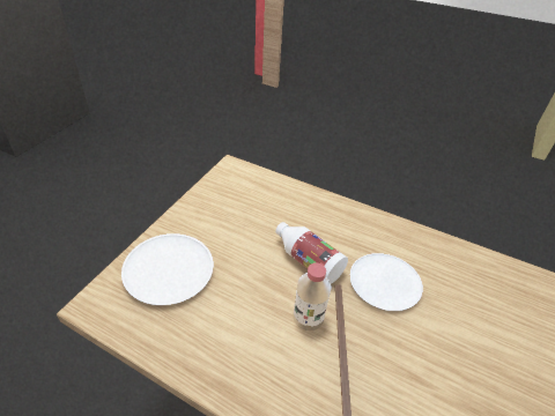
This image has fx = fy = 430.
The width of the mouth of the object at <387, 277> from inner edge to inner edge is 137 mm.
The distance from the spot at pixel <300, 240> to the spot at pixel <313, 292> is 165 mm.
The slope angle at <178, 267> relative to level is 0 deg.
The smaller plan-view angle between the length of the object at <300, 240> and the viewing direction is 48 deg.
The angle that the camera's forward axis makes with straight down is 47 deg.
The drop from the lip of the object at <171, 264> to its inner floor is 11 mm.
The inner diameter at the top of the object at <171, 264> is 174 mm.
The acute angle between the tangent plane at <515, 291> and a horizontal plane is 0 deg.
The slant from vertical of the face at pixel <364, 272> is 88 deg.
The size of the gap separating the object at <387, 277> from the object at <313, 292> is 80 mm.
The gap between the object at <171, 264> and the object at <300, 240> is 145 mm.
